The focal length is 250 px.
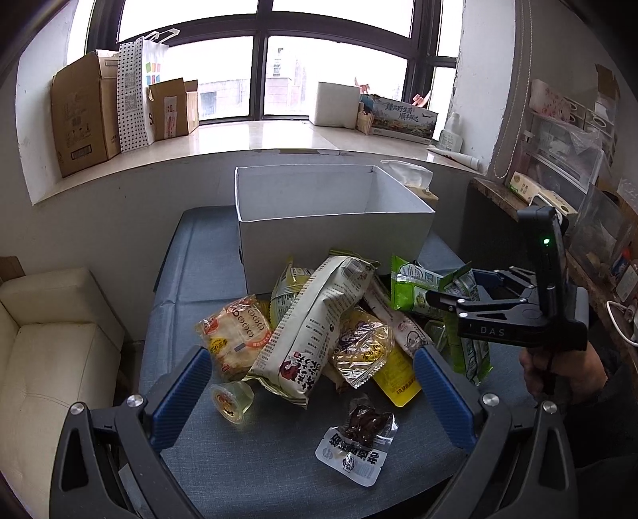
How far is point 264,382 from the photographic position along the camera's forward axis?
0.213 metres

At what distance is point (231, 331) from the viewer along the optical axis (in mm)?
257

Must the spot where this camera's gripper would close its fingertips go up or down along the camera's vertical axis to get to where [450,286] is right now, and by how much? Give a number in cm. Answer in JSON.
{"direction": "up", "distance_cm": 2.5}

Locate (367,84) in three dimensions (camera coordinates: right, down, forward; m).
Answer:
(0.217, -0.794, 0.768)

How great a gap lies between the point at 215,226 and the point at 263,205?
109mm

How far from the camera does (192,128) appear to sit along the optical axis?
0.679 metres

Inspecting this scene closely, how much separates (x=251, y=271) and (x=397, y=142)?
0.728m

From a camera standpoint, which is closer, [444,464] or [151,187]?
[444,464]

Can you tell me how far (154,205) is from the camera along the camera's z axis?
1.585ft

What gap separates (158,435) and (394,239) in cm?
35.7

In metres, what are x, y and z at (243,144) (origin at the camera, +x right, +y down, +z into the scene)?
(-0.169, -0.314, 0.507)

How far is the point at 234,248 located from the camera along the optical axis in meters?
0.416

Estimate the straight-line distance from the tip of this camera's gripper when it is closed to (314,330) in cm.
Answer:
9.1

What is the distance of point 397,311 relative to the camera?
292 mm

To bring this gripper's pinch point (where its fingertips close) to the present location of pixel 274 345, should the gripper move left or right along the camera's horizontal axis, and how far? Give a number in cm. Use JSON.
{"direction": "left", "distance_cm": 3.8}

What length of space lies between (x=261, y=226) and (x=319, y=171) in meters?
0.243

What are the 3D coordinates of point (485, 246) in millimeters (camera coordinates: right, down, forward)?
(762, -137, 901)

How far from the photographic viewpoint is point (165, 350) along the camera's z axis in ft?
0.850

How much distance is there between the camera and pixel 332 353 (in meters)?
0.235

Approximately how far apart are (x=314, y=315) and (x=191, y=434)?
0.183m

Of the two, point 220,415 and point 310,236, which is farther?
point 310,236

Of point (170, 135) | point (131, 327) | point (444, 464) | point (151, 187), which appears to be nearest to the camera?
point (444, 464)

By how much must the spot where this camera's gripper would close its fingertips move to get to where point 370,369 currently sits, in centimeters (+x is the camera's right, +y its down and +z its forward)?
(5.5, 5.6, 9.5)

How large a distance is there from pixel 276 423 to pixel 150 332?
20.8 centimetres

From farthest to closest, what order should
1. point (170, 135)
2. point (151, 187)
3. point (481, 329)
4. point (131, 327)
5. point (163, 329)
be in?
point (131, 327), point (170, 135), point (151, 187), point (163, 329), point (481, 329)

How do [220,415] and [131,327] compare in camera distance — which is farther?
[131,327]

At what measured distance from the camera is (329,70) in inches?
30.96
